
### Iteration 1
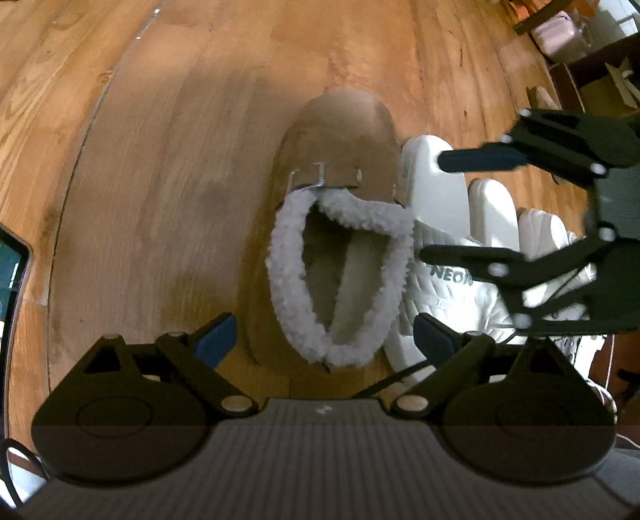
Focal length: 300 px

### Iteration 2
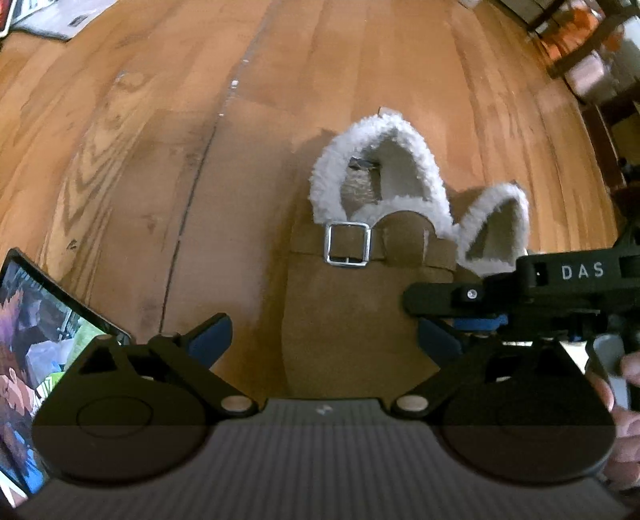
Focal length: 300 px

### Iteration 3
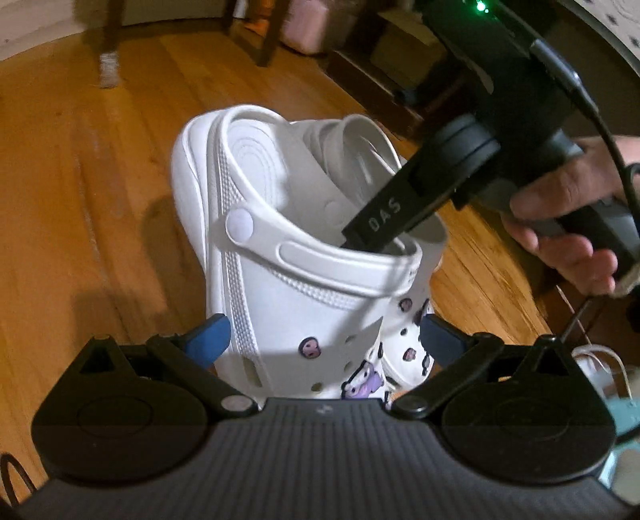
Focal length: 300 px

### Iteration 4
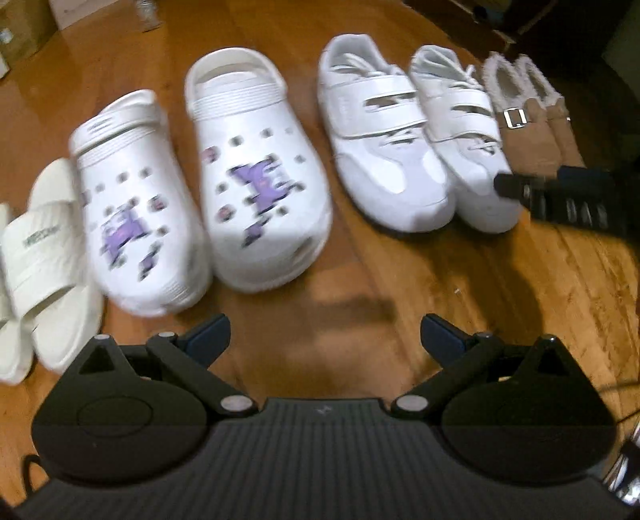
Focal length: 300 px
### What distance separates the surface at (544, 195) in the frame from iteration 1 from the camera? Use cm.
46.5 centimetres

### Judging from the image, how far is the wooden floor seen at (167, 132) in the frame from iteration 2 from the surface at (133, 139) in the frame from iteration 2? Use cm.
3.3 centimetres

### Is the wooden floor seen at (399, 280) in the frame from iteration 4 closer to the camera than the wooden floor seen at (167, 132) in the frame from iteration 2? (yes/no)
no

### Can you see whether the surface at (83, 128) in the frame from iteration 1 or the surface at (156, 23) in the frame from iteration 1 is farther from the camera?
the surface at (156, 23) in the frame from iteration 1

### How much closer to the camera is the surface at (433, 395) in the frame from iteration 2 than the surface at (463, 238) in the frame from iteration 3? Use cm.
52.8 centimetres

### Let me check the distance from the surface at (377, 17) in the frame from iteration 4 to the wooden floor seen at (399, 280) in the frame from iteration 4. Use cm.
60.8 centimetres

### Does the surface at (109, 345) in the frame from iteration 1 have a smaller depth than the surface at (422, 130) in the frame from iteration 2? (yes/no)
yes

